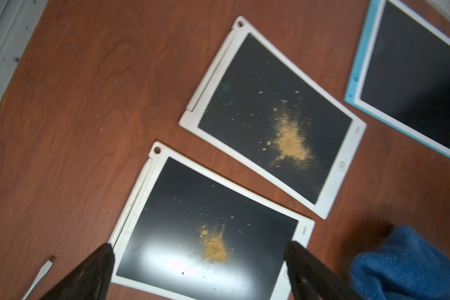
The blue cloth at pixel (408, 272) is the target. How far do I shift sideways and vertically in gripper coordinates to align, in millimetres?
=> 273 millimetres to the right, then 153 millimetres down.
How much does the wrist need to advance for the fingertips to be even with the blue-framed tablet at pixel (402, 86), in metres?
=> 0.25 metres.
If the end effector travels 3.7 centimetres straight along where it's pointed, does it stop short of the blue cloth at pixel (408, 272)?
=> Yes.
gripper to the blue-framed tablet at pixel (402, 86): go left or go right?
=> Right.
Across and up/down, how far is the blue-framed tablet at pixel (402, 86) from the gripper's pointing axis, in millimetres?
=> 346 millimetres to the right, then 39 millimetres up.
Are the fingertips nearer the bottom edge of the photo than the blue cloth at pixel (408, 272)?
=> No.
